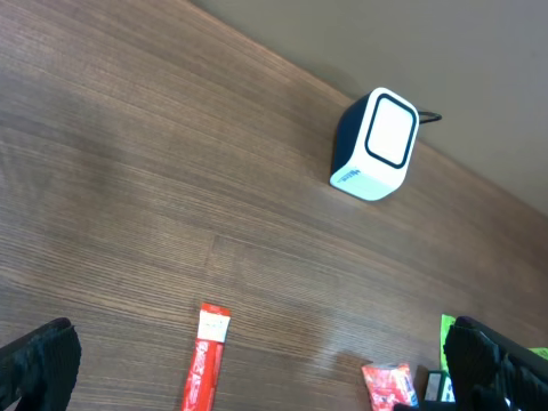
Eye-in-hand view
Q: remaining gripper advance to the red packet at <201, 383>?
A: 6.5 inches
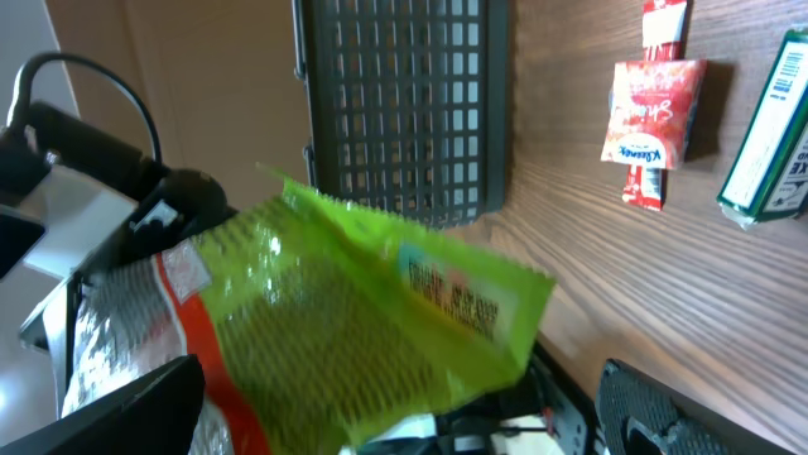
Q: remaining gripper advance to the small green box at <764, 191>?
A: 5.4 inches
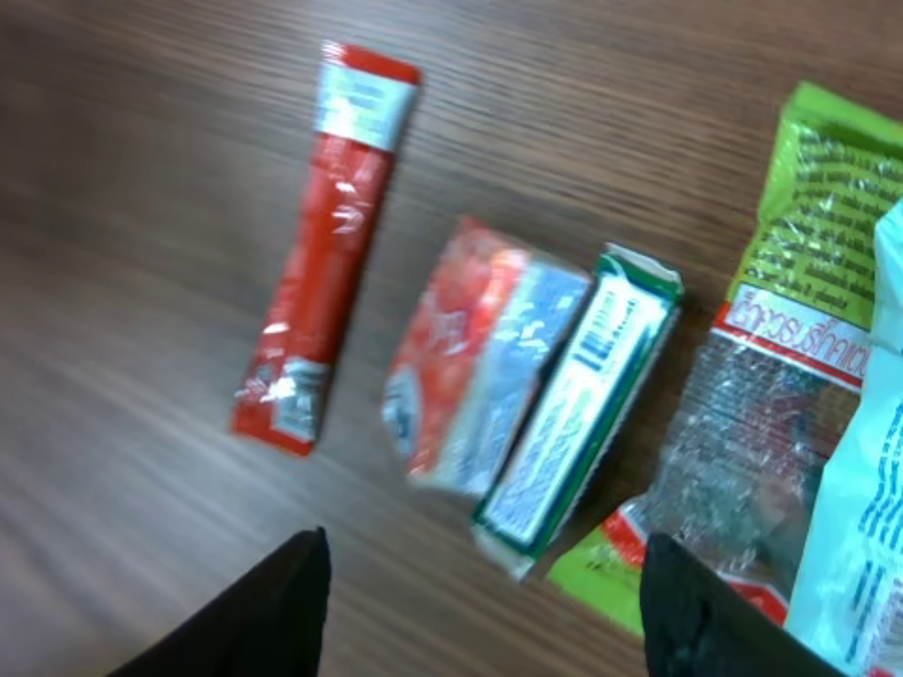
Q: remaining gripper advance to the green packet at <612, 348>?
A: 3.3 inches
